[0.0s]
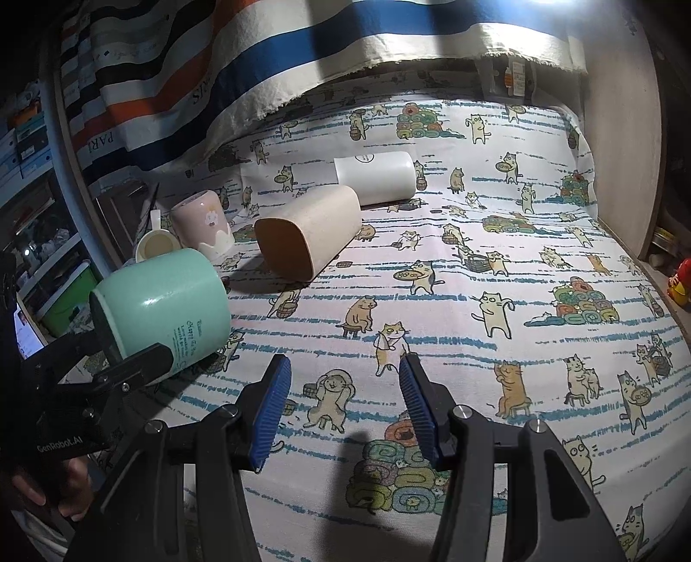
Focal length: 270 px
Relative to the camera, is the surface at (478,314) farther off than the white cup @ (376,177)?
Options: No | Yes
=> No
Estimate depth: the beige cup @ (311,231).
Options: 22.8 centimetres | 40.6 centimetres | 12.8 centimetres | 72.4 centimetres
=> 22.8 centimetres
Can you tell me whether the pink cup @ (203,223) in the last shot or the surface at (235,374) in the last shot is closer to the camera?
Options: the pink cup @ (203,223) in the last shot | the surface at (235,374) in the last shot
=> the surface at (235,374) in the last shot
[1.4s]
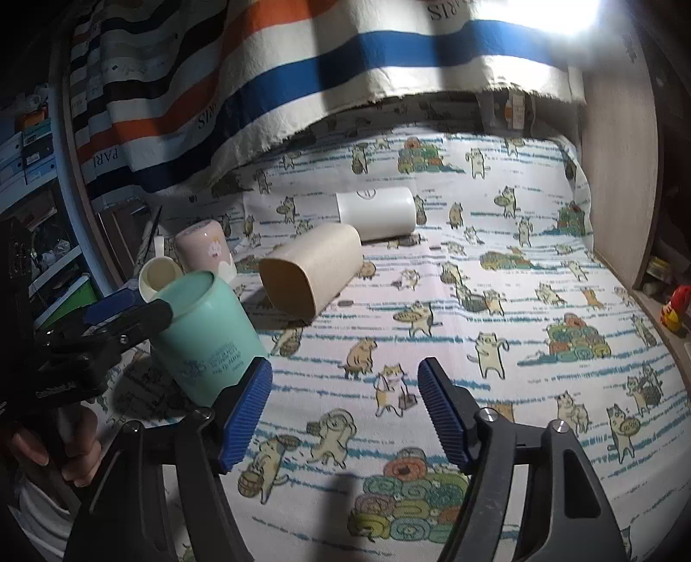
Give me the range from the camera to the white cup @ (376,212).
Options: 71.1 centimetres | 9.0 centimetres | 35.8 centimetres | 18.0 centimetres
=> 35.8 centimetres
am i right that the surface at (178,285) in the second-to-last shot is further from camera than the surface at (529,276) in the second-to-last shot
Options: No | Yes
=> No
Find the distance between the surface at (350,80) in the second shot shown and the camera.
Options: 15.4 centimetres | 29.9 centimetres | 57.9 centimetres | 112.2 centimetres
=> 29.9 centimetres
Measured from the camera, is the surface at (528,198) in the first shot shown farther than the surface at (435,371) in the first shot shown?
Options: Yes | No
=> Yes
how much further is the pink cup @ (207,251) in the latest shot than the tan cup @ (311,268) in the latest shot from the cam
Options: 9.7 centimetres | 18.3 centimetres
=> 9.7 centimetres
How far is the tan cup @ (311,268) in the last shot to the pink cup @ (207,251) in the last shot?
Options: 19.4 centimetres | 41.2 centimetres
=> 19.4 centimetres
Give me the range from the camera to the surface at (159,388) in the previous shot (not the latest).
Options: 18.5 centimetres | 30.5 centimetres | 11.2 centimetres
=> 18.5 centimetres
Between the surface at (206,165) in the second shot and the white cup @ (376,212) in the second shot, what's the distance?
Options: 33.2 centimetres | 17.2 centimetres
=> 33.2 centimetres
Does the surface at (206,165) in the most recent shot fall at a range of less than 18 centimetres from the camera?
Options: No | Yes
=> No
